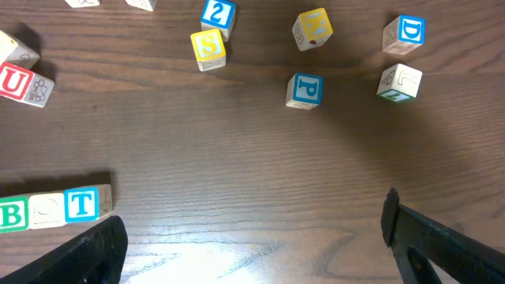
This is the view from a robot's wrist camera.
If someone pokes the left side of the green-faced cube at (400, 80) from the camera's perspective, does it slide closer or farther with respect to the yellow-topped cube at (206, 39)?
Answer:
Farther.
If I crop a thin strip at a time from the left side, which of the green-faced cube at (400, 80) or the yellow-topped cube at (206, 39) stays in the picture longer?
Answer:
The green-faced cube.
